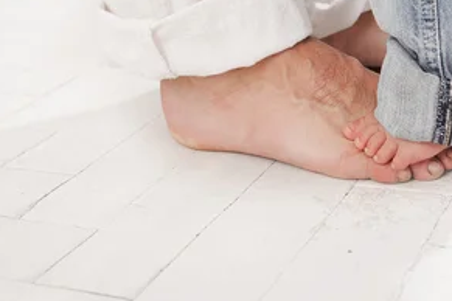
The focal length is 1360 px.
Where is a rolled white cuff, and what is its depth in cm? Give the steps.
Pixel: (215, 28)
Endpoints: (109, 59), (305, 2)
Size in pixels = √((305 − 109)² + (59 − 2)²) = 204 px
True size ≈ 15.5 cm
Distance from the camera = focal length × true size ÷ size in pixels = 1360 × 15.5 ÷ 204 = 103.3 cm
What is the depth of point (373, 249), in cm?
94.9
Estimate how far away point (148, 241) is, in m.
0.975
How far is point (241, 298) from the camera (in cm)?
90.4
